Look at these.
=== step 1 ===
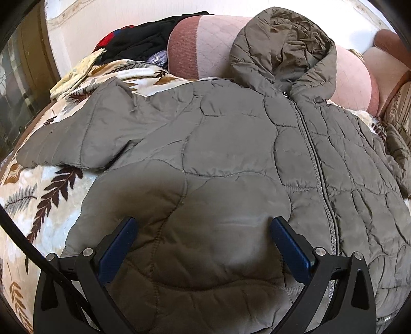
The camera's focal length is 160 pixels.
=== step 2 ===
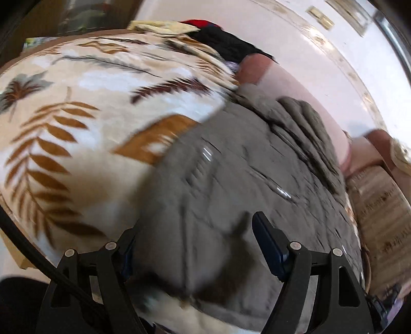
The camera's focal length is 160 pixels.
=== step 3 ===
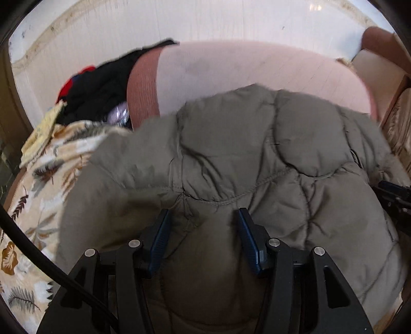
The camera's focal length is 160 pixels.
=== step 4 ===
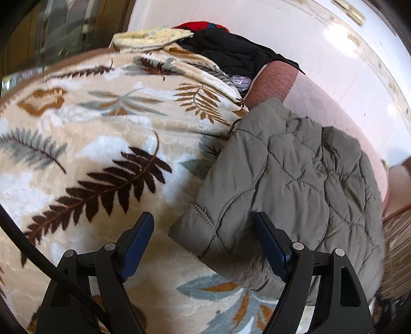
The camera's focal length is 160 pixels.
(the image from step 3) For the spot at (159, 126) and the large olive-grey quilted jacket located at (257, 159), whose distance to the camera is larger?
The spot at (159, 126) is more distant.

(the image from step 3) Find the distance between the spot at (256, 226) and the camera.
Somewhere near 3.5 inches.

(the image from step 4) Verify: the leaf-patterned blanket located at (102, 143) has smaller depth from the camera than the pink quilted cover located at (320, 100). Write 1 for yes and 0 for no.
1

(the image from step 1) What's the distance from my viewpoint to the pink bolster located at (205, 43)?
The depth is 12.8 inches.

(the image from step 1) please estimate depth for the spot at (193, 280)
I'd say 3.5 inches.

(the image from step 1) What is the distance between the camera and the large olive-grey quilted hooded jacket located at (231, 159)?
6.1 inches, roughly.

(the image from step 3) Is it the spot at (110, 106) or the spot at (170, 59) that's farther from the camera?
the spot at (110, 106)

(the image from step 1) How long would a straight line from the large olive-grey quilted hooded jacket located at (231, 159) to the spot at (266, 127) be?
The distance is about 3.1 inches.

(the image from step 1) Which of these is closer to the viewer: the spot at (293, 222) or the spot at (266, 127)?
The spot at (293, 222) is nearer.

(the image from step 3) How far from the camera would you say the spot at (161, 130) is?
The camera is 6.0 inches from the spot at (161, 130).

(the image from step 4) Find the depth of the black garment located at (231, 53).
I'd estimate 17.2 inches.

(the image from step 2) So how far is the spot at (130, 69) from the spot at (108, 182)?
Just about 10.1 inches.

